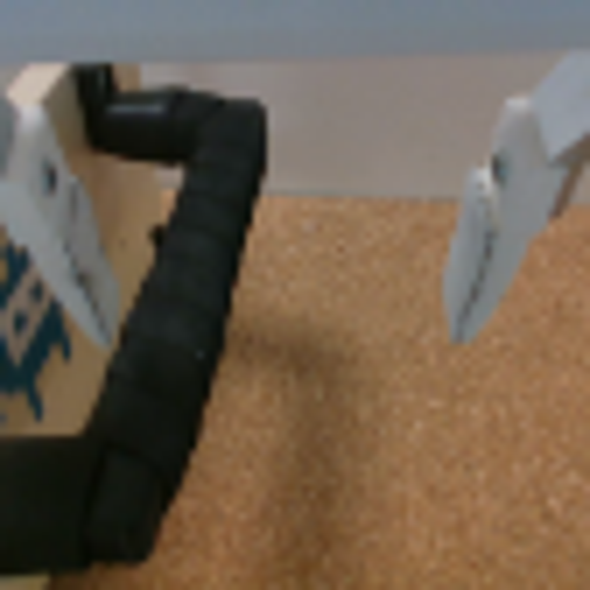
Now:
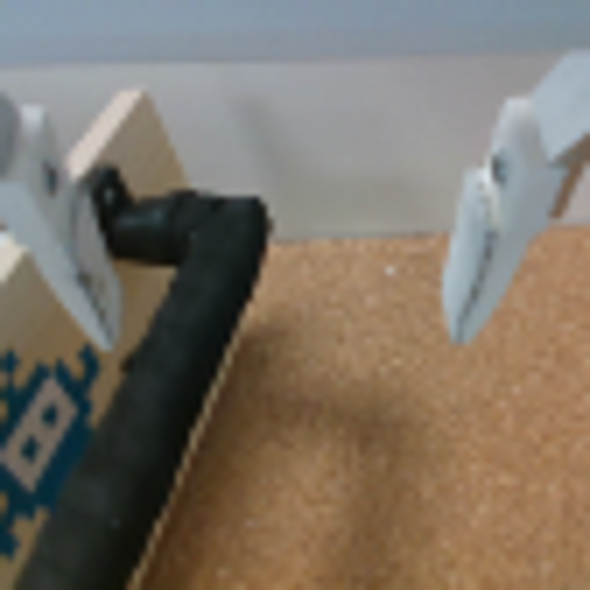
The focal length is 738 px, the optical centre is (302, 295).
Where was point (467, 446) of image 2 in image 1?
[397, 376]
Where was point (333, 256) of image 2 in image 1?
hidden
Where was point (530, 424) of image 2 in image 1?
[451, 359]
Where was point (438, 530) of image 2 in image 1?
[379, 446]
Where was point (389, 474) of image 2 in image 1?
[327, 399]
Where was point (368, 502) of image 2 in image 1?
[310, 423]
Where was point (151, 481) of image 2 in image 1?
[215, 329]
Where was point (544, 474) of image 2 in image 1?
[468, 399]
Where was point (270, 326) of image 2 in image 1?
hidden
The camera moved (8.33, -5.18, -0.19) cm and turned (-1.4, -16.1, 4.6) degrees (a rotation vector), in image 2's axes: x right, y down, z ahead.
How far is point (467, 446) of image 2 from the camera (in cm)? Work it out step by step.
Match in image 1: (397, 376)
Lens distortion: small
Without the rotation = (397, 376) rotated by (1.4, 16.1, -4.6) degrees = (627, 346)
Parallax in x = 627 − 467 = 160 px
Pixels from centre = 627 − 302 = 325 px
Depth = (focal length × move right − pixels from centre × move ahead) / parallax = (738 × 8.33 − 325 × (-0.19)) / 160 = (6147.54 − (-61.75)) / 160 = 6209.29 / 160 = 38.8 cm
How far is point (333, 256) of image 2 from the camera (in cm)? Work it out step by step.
Match in image 1: hidden, so can't triangulate
Estimated depth ≈ 52.2 cm
